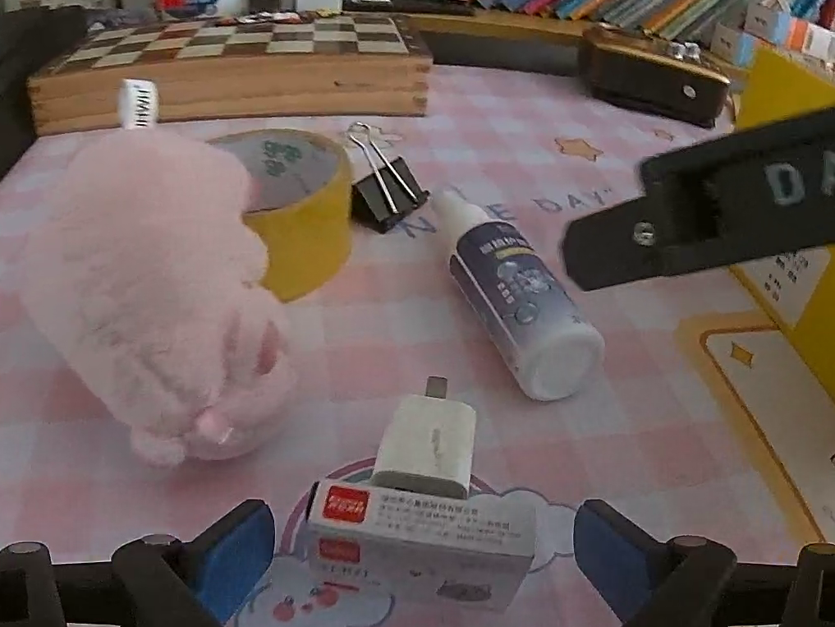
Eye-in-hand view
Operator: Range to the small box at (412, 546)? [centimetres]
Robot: 14.0 centimetres.
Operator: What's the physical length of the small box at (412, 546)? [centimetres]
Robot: 5.4 centimetres.
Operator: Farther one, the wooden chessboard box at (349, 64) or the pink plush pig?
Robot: The wooden chessboard box.
